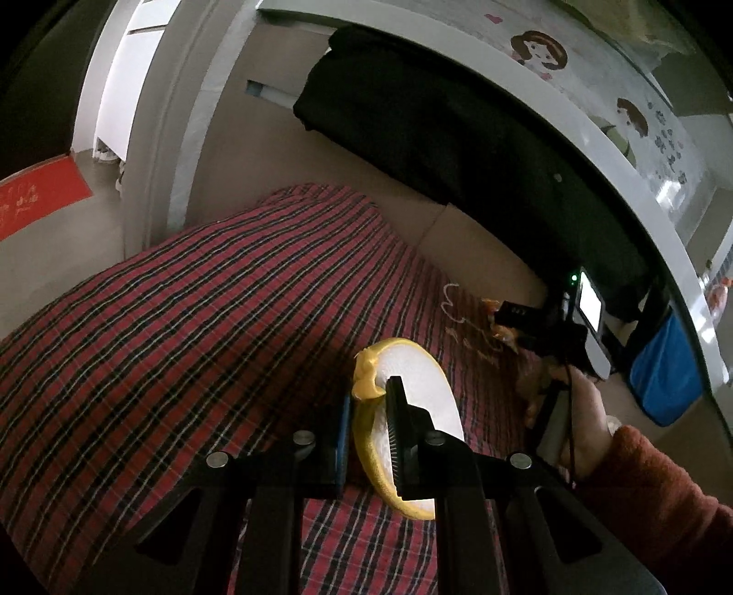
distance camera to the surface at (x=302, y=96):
11.7 in
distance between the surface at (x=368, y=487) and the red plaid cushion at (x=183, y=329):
5.8 in
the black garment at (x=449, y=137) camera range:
12.2 in
